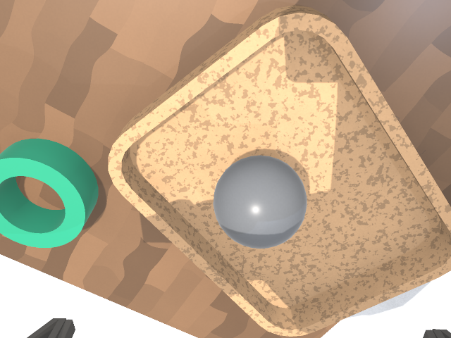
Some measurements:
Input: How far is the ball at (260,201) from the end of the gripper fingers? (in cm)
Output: 5.7 centimeters
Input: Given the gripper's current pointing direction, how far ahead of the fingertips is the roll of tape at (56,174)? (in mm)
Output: 77 millimeters
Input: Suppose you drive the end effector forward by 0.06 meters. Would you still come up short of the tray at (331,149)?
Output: yes
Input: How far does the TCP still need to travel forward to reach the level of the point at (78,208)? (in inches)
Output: 3.0 inches
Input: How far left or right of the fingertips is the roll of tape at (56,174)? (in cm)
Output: left 8.2 centimeters
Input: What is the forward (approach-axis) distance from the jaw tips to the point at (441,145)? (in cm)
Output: 9.6 centimeters
